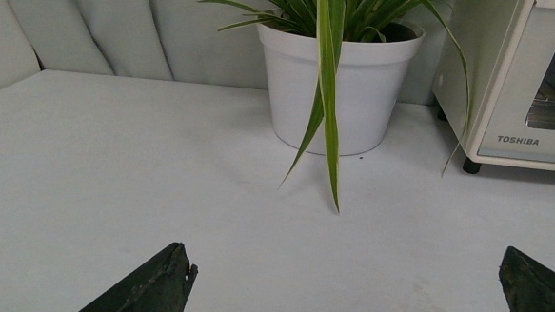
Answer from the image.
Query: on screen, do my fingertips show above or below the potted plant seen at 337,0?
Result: below
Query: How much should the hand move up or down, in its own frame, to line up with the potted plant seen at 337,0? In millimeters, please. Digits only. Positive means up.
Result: 48
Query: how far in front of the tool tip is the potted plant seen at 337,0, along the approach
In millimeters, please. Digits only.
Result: 256
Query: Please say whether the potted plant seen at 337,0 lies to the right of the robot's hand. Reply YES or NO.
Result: YES
